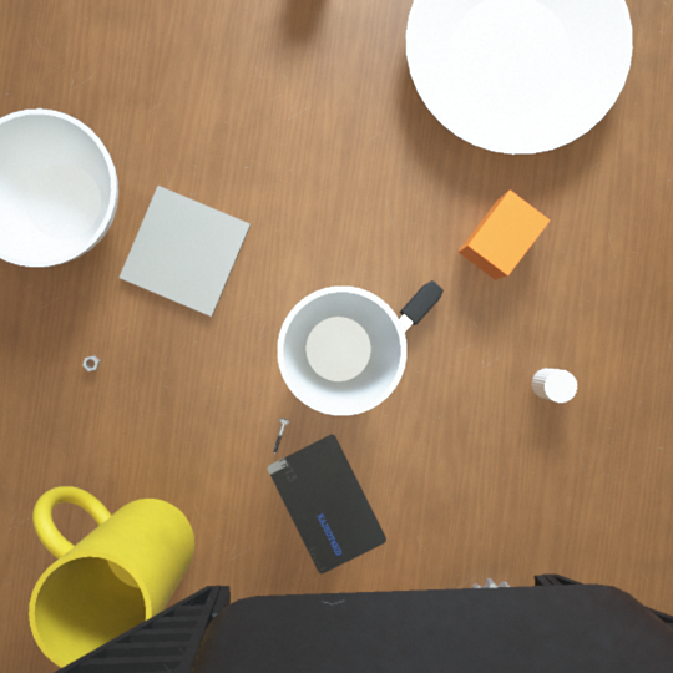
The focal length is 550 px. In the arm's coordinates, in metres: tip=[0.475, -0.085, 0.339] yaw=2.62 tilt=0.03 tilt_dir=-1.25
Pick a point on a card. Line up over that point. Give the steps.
Card: at (327, 504)
Spot straight below the gripper: (345, 434)
Gap right in the image ≈ -0.015 m
Gap up in the image ≈ -0.049 m
Image right, in the arm's axes = (cos(yaw), sin(yaw)) = (cos(2.62), sin(2.62)) = (-0.867, 0.498)
Image up, in the arm's axes = (-sin(yaw), cos(yaw)) = (-0.498, -0.867)
Move = gap right * image right + gap up * image up = -0.015 * (-0.867, 0.498) + (-0.049) * (-0.498, -0.867) = (0.037, 0.035) m
New position = tip + move = (0.475, -0.085) + (0.037, 0.035) = (0.512, -0.050) m
Length of the move = sqrt(0.037^2 + 0.035^2) = 0.051 m
Lined up before moving (within 0.02 m)? 0.051 >= 0.02, so no
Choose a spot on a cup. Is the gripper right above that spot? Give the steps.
Cup: at (342, 350)
Spot straight below the gripper: (345, 434)
Gap right in the image ≈ -0.001 m
Gap up in the image ≈ 0.060 m
Image right, in the arm's axes = (cos(yaw), sin(yaw)) = (cos(2.62), sin(2.62)) = (-0.867, 0.498)
Image up, in the arm's axes = (-sin(yaw), cos(yaw)) = (-0.498, -0.867)
Move = gap right * image right + gap up * image up = -0.001 * (-0.867, 0.498) + 0.060 * (-0.498, -0.867) = (-0.029, -0.053) m
New position = tip + move = (0.475, -0.085) + (-0.029, -0.053) = (0.446, -0.138) m
Length of the move = sqrt((-0.029)^2 + (-0.053)^2) = 0.060 m
Lined up (within 0.02 m)? 0.060 >= 0.02, so no
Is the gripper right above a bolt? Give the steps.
Bolt: at (281, 433)
Spot straight below the gripper: (345, 434)
Gap right in the image ≈ -0.046 m
Gap up in the image ≈ 0.004 m
Image right, in the arm's axes = (cos(yaw), sin(yaw)) = (cos(2.62), sin(2.62)) = (-0.867, 0.498)
Image up, in the arm's axes = (-sin(yaw), cos(yaw)) = (-0.498, -0.867)
Move = gap right * image right + gap up * image up = -0.046 * (-0.867, 0.498) + 0.004 * (-0.498, -0.867) = (0.038, -0.026) m
New position = tip + move = (0.475, -0.085) + (0.038, -0.026) = (0.513, -0.111) m
Length of the move = sqrt(0.038^2 + (-0.026)^2) = 0.046 m
Lined up (within 0.02 m)? 0.046 >= 0.02, so no
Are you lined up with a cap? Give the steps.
Cap: at (553, 385)
Spot straight below the gripper: (345, 434)
Gap right in the image ≈ 0.140 m
Gap up in the image ≈ 0.032 m
Image right, in the arm's axes = (cos(yaw), sin(yaw)) = (cos(2.62), sin(2.62)) = (-0.867, 0.498)
Image up, in the arm's axes = (-sin(yaw), cos(yaw)) = (-0.498, -0.867)
Move = gap right * image right + gap up * image up = 0.140 * (-0.867, 0.498) + 0.032 * (-0.498, -0.867) = (-0.137, 0.042) m
New position = tip + move = (0.475, -0.085) + (-0.137, 0.042) = (0.338, -0.043) m
Length of the move = sqrt((-0.137)^2 + 0.042^2) = 0.143 m
Lined up (within 0.02 m)? 0.143 >= 0.02, so no
